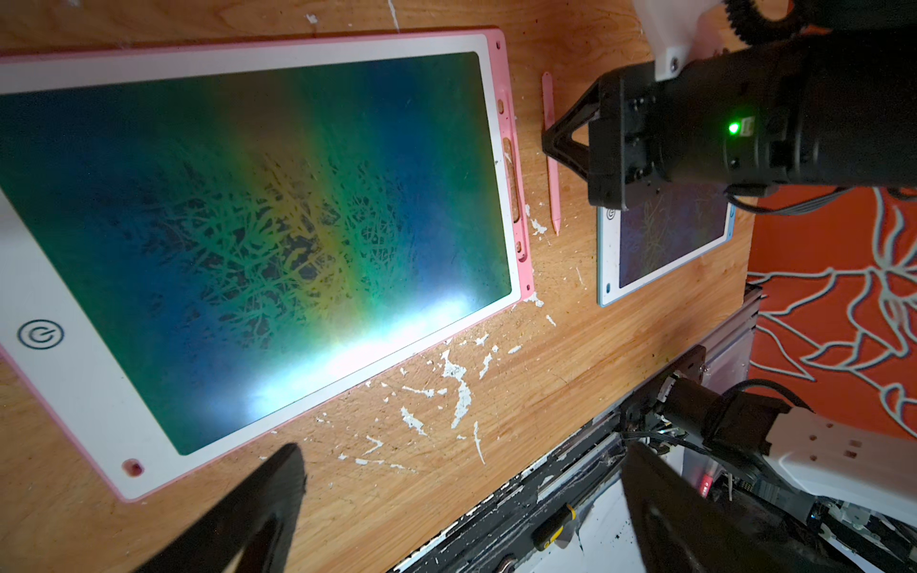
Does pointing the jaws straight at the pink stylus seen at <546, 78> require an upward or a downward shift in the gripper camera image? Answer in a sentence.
In image space, the end effector points at the pink stylus seen at <546, 78> after moving up.
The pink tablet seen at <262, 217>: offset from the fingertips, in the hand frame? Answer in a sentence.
Expressed in the hand's own frame, the displacement to the pink tablet seen at <262, 217> is 11 cm left, 4 cm up and 11 cm forward.
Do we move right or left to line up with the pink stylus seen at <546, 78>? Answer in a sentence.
To bring the tool in line with the pink stylus seen at <546, 78>, nudge it right.
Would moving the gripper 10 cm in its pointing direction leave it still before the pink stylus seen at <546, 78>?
Yep
